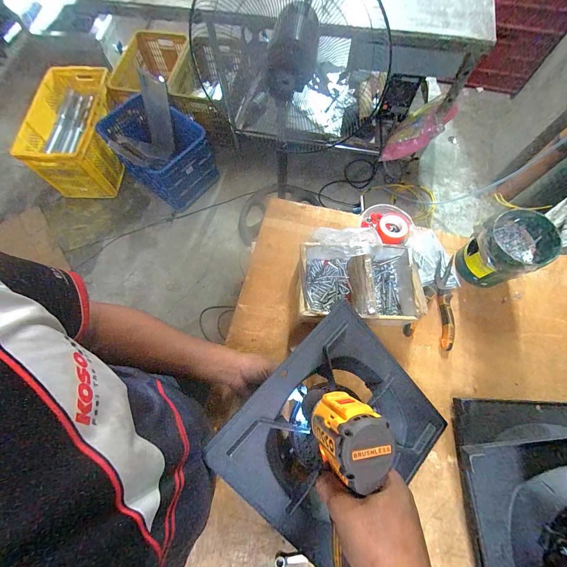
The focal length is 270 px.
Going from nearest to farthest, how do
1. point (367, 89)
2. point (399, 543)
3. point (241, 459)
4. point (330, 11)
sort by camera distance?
point (399, 543), point (241, 459), point (330, 11), point (367, 89)

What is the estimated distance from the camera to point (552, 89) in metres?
1.252

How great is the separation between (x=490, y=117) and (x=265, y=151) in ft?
4.582

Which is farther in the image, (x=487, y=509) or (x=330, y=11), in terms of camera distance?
(x=330, y=11)

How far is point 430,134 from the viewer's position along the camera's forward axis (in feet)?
4.018

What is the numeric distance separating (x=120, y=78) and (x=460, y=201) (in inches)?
78.18

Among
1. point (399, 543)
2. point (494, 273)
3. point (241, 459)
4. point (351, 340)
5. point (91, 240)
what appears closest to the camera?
point (399, 543)

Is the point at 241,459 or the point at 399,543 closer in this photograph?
the point at 399,543

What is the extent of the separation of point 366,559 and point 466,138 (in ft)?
7.156

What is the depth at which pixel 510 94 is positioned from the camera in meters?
1.769

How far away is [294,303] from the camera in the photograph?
0.572 metres

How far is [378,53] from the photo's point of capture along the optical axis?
112.5cm

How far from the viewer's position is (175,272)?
150.0 centimetres

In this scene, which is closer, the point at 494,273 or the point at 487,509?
the point at 487,509

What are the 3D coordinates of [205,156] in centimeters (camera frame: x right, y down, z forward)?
(-41.8, -68.1, 145.4)

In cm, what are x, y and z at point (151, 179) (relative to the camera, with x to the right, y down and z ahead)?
(-71.5, -56.1, 146.2)

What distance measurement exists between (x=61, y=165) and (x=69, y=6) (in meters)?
1.127

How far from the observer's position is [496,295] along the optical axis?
571mm

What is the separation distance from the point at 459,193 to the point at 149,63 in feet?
6.811

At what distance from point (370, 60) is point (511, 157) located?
0.947 meters

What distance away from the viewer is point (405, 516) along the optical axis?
227 millimetres

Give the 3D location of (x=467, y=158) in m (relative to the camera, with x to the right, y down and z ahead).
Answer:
(1.136, -0.775, 1.671)

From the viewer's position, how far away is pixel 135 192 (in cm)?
155.8
